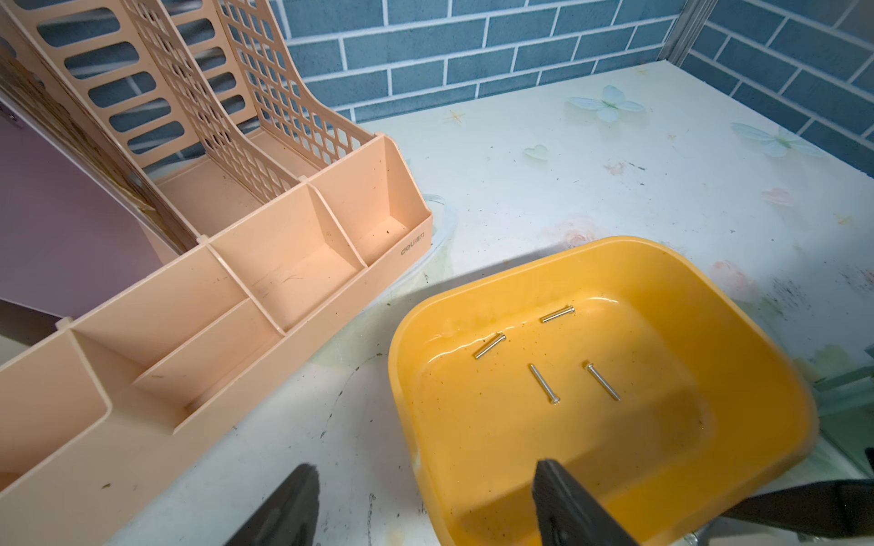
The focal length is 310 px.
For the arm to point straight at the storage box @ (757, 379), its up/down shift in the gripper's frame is 55 mm down.
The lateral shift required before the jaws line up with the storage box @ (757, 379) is 222 mm right.
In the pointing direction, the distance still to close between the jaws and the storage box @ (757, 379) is 96 mm.
